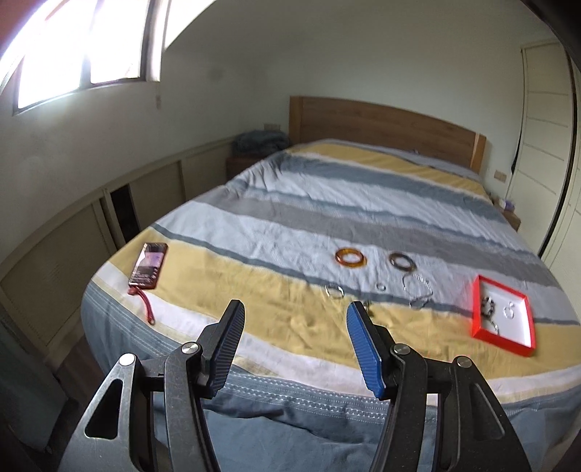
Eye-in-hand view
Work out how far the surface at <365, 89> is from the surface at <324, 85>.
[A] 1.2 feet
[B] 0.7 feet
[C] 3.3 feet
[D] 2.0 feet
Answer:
A
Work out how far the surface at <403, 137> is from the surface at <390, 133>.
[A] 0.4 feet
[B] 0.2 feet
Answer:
A
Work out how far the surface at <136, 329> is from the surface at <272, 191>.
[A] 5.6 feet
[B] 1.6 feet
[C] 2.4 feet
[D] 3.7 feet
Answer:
C
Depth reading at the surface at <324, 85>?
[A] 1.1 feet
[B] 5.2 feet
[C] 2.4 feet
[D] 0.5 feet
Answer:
B
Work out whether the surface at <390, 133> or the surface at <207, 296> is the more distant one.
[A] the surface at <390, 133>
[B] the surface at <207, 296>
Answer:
A
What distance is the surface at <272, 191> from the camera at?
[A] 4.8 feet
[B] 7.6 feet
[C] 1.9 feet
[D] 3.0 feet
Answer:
D
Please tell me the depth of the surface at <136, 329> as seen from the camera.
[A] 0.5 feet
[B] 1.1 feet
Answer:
B
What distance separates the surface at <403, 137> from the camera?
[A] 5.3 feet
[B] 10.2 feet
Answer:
A
